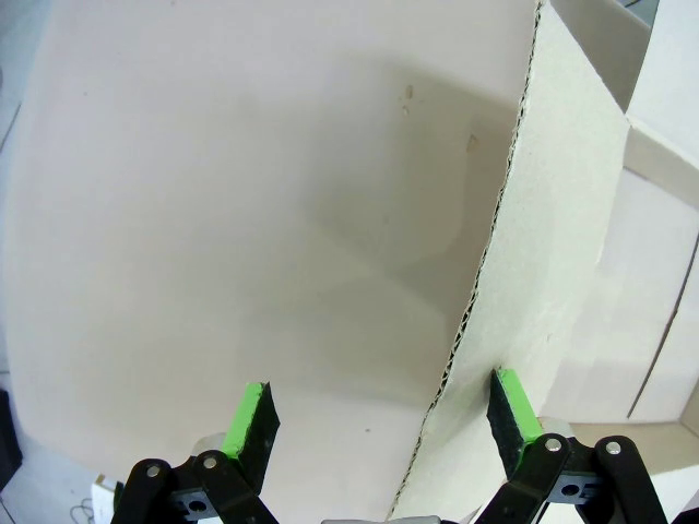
depth check: pixel x=163, y=397 vs pixel x=244, y=44, which is farther
(1) pixel x=163, y=397
(2) pixel x=244, y=44
(1)
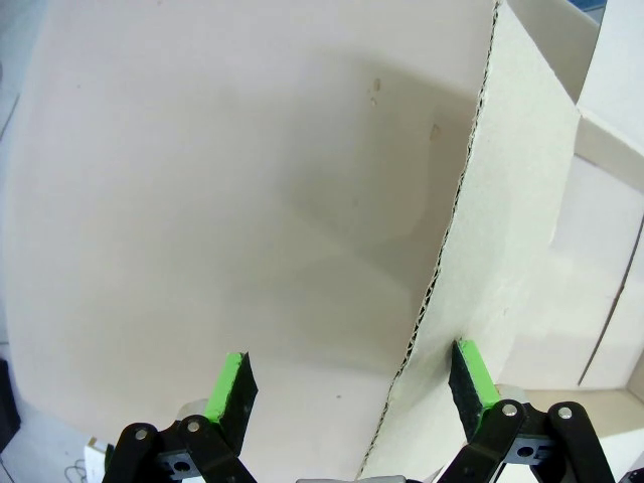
depth check: pixel x=340, y=388 vs pixel x=170, y=245, which is farther
(1) pixel x=170, y=245
(2) pixel x=340, y=388
(2)
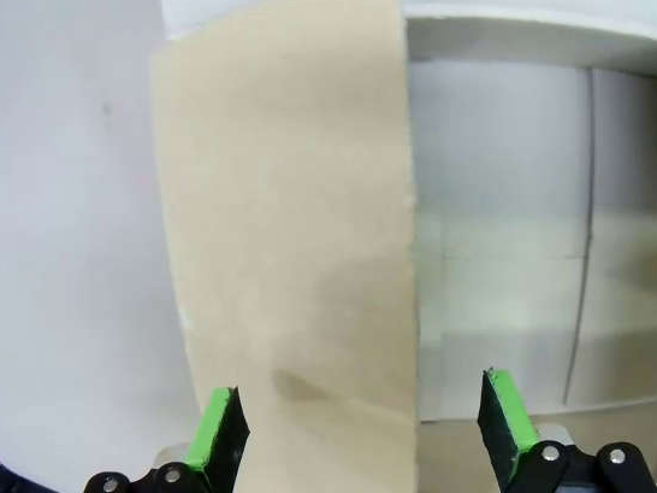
depth check: pixel x=610, y=133 vs pixel x=176, y=130, which is farther
(1) pixel x=610, y=133
(2) pixel x=176, y=130
(1)
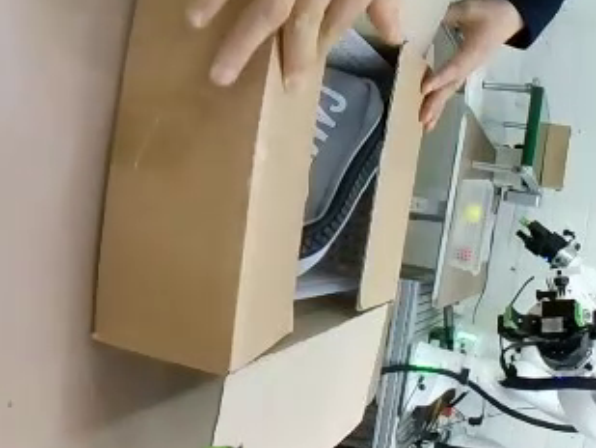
depth check: pixel x=118, y=265 vs pixel x=375, y=161, which is farther
(1) pixel x=375, y=161
(2) pixel x=118, y=265
(1)
